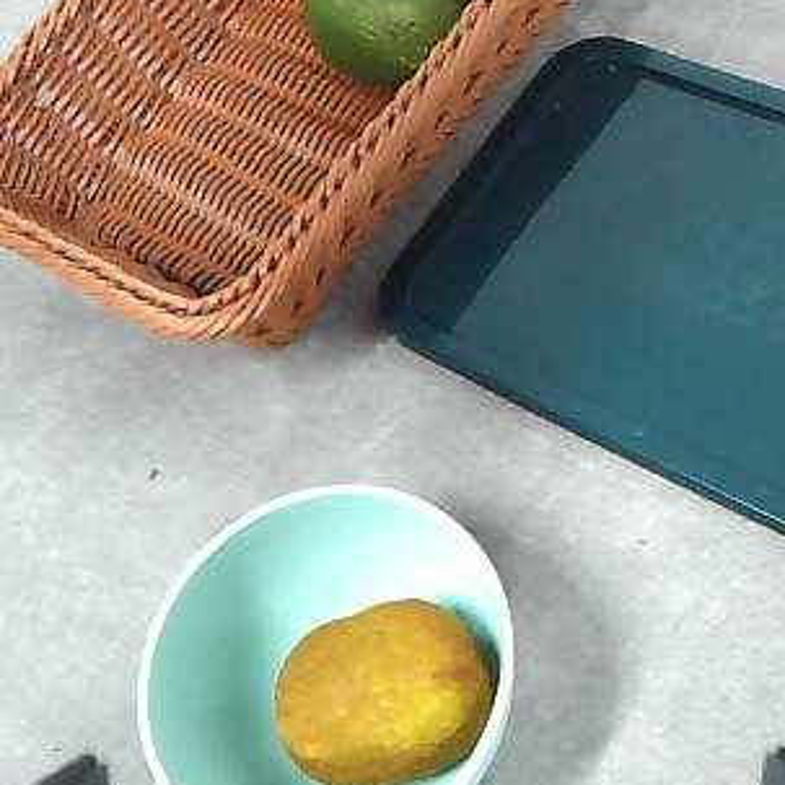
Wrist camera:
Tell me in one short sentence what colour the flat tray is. The tray is dark teal blue.
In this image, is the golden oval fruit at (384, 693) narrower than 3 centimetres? no
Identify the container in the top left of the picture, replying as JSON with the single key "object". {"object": "wicker basket"}
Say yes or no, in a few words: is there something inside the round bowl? Yes, there is.
